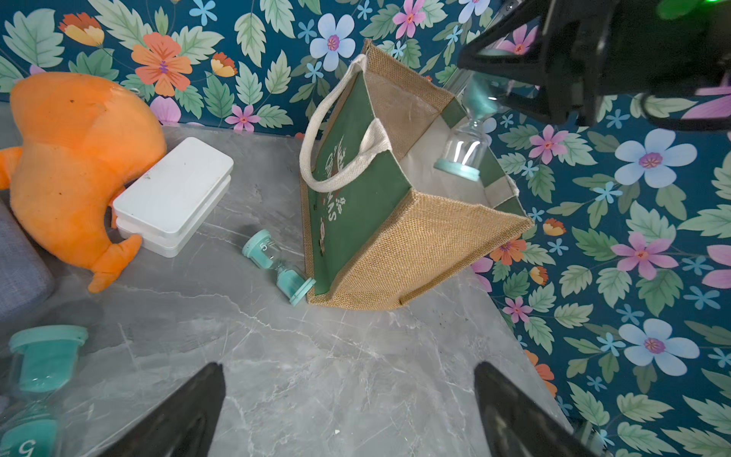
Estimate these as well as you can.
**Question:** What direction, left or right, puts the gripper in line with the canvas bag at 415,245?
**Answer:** My answer: right.

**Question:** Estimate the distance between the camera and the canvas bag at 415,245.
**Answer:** The canvas bag at 415,245 sits about 28.2 centimeters away.

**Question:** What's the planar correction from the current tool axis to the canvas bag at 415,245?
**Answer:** Shift 6.8 centimeters to the right and 5.5 centimeters down.

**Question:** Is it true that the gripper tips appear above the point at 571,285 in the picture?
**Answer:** No.

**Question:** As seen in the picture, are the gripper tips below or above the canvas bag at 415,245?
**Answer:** The gripper tips appear below the canvas bag at 415,245 in the picture.

